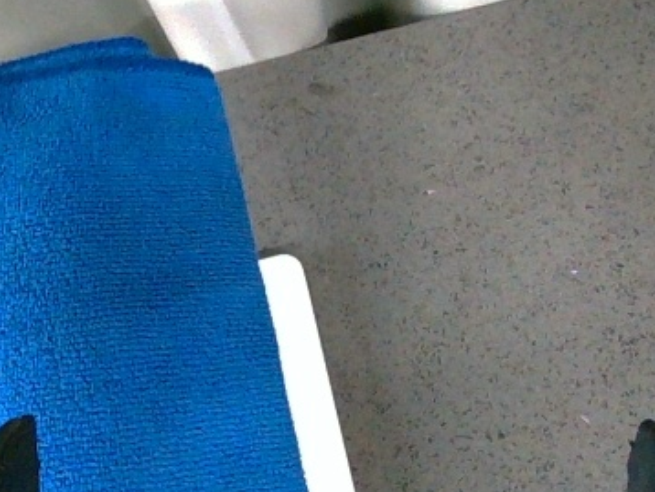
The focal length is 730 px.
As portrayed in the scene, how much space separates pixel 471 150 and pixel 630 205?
0.276 feet

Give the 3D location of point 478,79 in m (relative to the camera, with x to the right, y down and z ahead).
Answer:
(0.083, -0.092, 0.420)

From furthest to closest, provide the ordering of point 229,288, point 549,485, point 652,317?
point 652,317
point 549,485
point 229,288

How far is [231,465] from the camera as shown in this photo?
9.07 inches

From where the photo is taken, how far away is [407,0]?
1.424ft

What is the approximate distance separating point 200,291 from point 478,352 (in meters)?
0.169

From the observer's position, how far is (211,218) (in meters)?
0.266

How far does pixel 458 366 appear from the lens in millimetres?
364

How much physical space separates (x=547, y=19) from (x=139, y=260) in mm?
292

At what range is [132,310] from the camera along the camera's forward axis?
23.7 cm

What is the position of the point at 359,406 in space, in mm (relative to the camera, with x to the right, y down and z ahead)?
(16, 80, 362)

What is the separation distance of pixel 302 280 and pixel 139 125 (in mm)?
144

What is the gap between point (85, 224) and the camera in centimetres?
24.3

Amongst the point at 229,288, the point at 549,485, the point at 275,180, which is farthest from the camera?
the point at 275,180

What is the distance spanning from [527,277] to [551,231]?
0.090 feet

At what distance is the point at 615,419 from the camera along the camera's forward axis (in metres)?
0.348

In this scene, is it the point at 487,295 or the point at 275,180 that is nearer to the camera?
the point at 487,295

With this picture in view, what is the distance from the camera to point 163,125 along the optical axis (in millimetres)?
268

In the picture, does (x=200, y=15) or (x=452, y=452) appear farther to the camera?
(x=200, y=15)

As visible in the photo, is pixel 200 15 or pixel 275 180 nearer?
pixel 200 15

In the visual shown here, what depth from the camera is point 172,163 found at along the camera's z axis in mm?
264

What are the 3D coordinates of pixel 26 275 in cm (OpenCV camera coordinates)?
(-10.1, 1.0, 23.6)

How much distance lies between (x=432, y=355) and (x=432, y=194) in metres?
0.088
